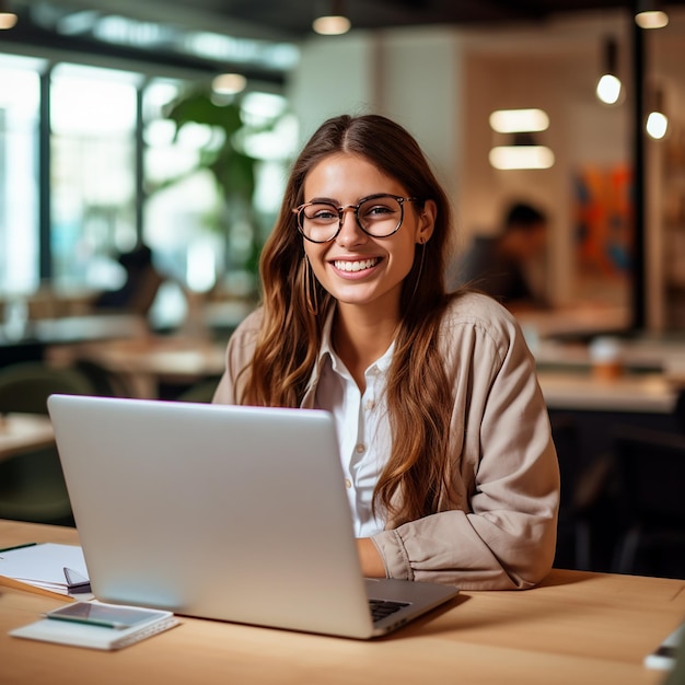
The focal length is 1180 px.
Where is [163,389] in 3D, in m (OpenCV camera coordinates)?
(-0.89, 0.23, 5.87)

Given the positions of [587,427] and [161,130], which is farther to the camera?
[161,130]

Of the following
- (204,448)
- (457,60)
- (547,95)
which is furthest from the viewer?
(547,95)

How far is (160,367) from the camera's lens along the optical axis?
569 cm

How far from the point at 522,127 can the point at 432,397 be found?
8562mm

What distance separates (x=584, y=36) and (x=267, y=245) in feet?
26.8

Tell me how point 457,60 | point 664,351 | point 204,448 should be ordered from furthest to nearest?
point 457,60
point 664,351
point 204,448

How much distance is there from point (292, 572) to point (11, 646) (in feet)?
1.19

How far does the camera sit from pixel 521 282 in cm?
828

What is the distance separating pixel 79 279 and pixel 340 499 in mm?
11235

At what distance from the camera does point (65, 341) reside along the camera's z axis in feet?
21.1

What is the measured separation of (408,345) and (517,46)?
332 inches

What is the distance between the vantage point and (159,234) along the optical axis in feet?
42.4

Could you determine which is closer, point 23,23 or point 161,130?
point 23,23

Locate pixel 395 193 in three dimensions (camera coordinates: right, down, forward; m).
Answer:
(0.09, -0.24, 1.92)

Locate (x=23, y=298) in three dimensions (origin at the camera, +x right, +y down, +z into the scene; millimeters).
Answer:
(-2968, -412, 10992)

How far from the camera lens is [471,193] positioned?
10.4 m

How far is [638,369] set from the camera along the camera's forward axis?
527 centimetres

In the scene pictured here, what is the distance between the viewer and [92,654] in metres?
1.42

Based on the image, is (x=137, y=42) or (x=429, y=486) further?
(x=137, y=42)

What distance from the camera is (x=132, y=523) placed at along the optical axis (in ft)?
4.95

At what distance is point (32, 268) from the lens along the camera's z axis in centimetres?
1164

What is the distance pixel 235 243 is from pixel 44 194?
9.24ft
